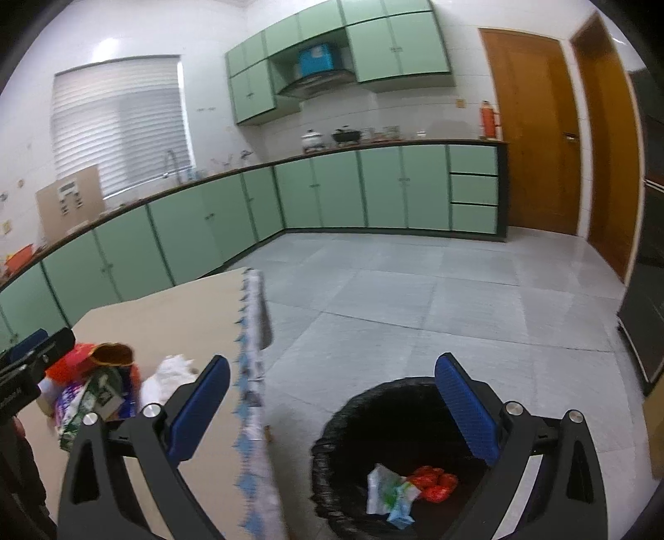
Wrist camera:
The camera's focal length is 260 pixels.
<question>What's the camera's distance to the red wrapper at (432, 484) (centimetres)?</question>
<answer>41.0</answer>
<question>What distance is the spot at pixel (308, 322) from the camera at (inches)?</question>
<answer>48.3</answer>
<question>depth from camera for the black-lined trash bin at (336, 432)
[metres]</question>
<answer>0.389</answer>
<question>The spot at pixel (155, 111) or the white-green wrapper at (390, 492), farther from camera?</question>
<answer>spot at pixel (155, 111)</answer>
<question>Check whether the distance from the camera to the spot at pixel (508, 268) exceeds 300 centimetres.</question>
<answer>No.</answer>
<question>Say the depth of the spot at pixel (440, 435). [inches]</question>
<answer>16.9</answer>
